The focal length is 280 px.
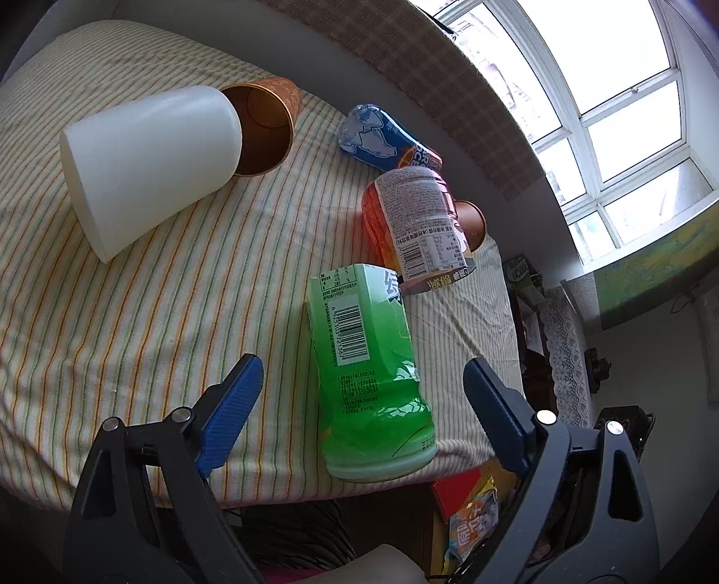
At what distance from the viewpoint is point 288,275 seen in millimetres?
182

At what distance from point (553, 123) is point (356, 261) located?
1.564m

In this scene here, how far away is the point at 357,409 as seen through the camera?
0.120 metres

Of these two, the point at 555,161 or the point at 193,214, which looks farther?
the point at 555,161

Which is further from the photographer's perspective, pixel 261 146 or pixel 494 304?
pixel 494 304

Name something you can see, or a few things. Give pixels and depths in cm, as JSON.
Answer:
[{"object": "white cup", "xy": [148, 162], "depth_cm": 8.1}, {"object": "blue cup", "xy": [387, 144], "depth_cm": 26.3}, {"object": "pink-orange cup", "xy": [471, 224], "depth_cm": 29.8}, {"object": "green tea-label cup", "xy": [369, 373], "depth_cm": 12.7}]

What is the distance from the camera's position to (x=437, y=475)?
0.677 feet

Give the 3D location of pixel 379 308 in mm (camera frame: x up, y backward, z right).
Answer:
(-12, -143, 10)

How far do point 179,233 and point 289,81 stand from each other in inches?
6.18

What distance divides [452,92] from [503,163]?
20.7cm

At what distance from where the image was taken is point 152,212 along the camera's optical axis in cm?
9.7

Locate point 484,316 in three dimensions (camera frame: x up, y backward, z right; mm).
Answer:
(-45, -363, 175)

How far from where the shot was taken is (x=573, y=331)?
0.886 metres

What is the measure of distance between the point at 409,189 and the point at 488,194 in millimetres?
469

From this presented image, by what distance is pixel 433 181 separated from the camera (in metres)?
0.209

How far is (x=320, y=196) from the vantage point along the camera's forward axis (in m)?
0.232

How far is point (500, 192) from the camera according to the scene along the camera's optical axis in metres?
0.562

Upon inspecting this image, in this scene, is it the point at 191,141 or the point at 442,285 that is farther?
the point at 442,285
